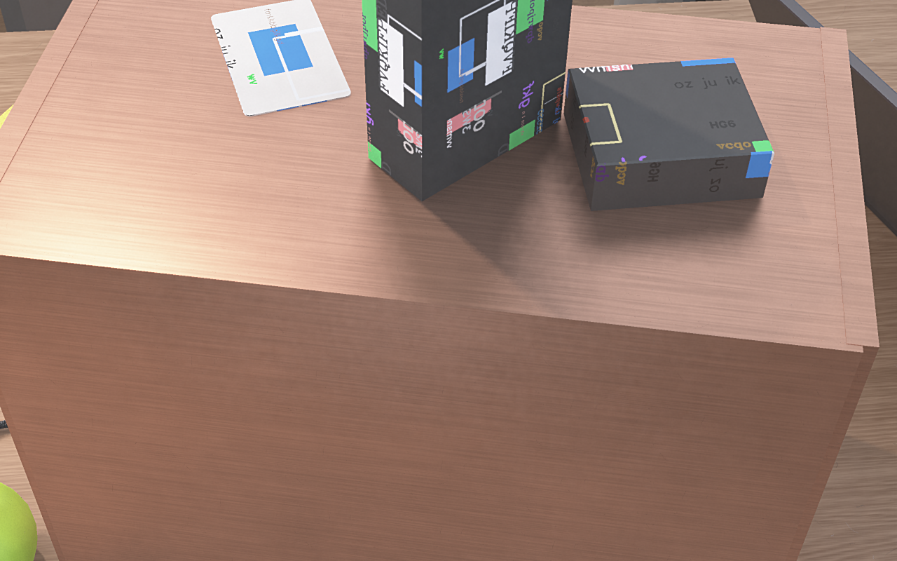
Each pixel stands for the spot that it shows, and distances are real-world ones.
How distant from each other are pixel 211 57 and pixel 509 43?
17.6 centimetres

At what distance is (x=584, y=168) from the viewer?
2.011ft

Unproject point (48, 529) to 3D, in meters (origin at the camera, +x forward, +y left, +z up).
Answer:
(0.759, 0.228, -0.142)

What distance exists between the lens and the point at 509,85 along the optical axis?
0.603 m

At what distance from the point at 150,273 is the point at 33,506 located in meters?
0.348

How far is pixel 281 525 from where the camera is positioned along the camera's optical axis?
0.715 meters

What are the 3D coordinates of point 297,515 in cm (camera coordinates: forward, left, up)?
(70.5, 8.0, -12.4)

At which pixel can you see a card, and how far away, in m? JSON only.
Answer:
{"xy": [279, 57], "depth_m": 0.679}

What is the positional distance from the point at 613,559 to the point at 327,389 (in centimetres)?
18.5

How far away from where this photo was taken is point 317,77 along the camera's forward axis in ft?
2.194

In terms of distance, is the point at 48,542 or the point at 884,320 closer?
the point at 48,542

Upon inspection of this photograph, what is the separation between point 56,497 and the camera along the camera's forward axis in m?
0.726

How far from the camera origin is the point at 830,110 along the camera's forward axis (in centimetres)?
65.7

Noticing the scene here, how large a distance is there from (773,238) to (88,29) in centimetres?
36.5

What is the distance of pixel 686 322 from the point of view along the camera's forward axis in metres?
0.562

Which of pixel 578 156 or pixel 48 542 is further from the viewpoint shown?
pixel 48 542

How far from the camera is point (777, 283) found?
0.578 m
